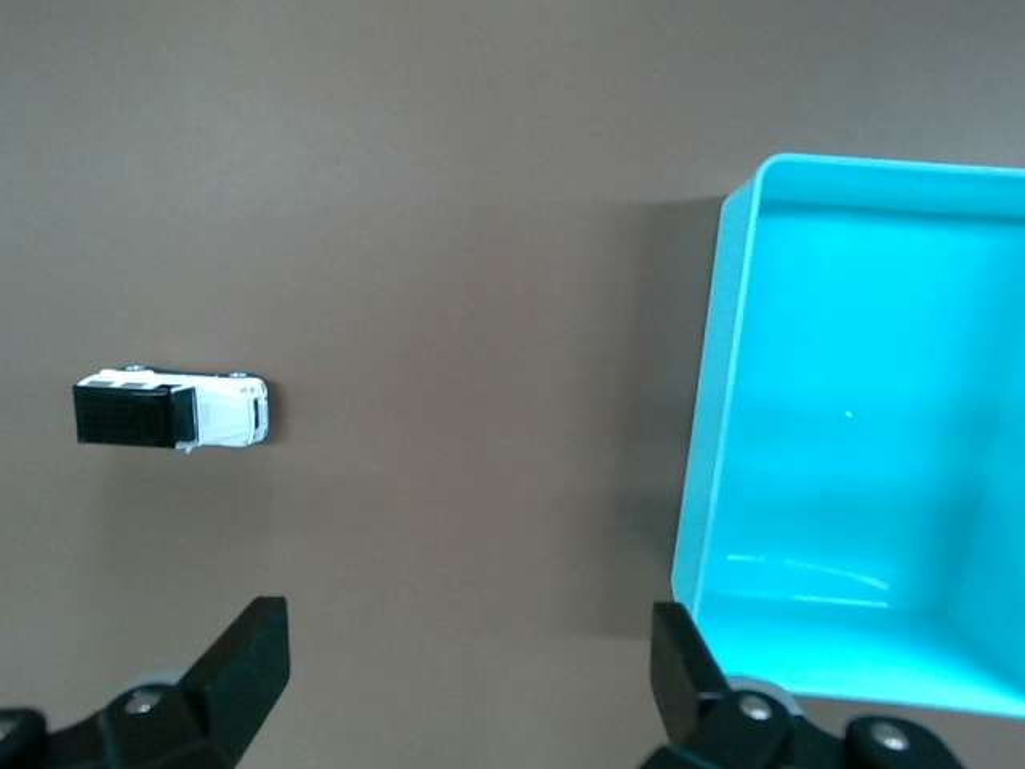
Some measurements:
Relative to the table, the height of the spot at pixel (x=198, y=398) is 3.4 centimeters.
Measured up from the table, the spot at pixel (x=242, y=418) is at 2.9 centimeters.
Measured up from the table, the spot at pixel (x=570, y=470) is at 0.0 centimeters.
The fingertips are 29.9 centimeters off the table.
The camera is 44.7 centimeters above the table.
